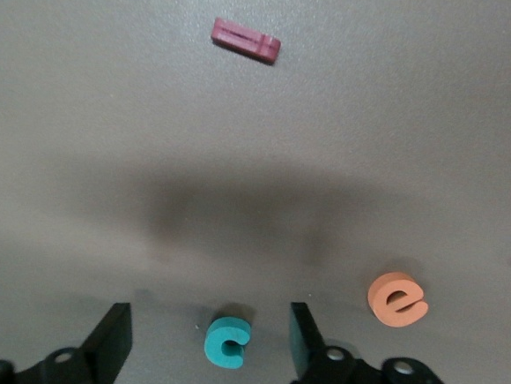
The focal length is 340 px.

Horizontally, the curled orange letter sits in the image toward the right.
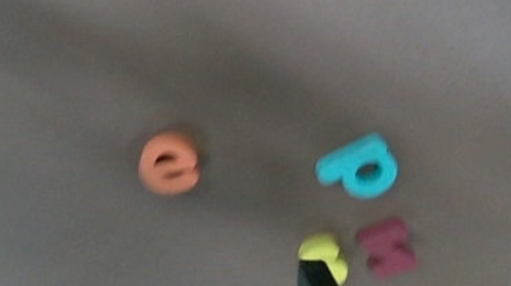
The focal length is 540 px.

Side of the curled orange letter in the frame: left.
